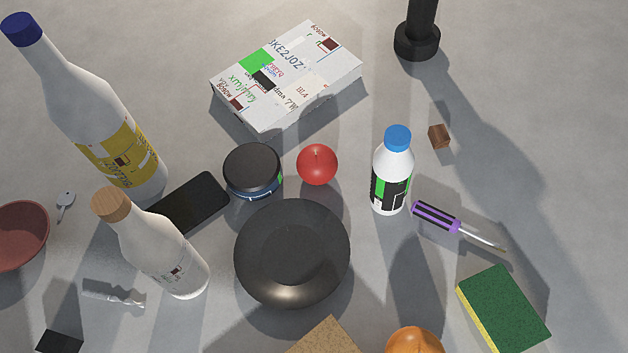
The sponge seen at (501,311) or the book seen at (286,80), which one's closer?
a: the book
b: the sponge
Answer: b
Measure the straight-line distance from the book seen at (286,80) to the key seen at (65,202).
a: 26.0 inches
b: 44.6 inches
c: 15.2 inches
Answer: c
Find the distance between the key seen at (65,202) and the camera.
a: 5.5 inches
b: 26.0 inches
c: 11.9 inches
Answer: b
Which is at less depth: the spot at (213,19) or the spot at (353,110)?
a: the spot at (353,110)
b: the spot at (213,19)
Answer: a
Please verify whether the lens is less than 50 inches from the spot at (298,239).
a: Yes
b: No
Answer: a
